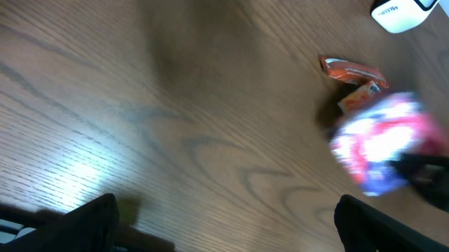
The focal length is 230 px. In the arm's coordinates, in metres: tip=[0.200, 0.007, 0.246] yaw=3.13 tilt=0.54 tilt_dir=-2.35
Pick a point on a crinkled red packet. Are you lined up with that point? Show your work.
Crinkled red packet: pixel (345, 71)
Spot straight below the gripper: (157, 136)
Error right in the image ≈ 0.326 m
Error up in the image ≈ 0.112 m
Image right, in the arm's axes = (cos(yaw), sin(yaw)) = (cos(3.13), sin(3.13)) = (-1.000, 0.012)
Image up, in the arm's axes = (-sin(yaw), cos(yaw)) = (-0.012, -1.000)
Move = error right × image right + error up × image up = 0.326 × (-1.000, 0.012) + 0.112 × (-0.012, -1.000) = (-0.327, -0.108) m
New position = tip + move = (0.200, 0.007) + (-0.327, -0.108) = (-0.127, -0.101) m
Length of the move = √((-0.327)² + (-0.108)²) = 0.344 m
Lined up (within 0.02 m)? 0.344 ≥ 0.02, so no
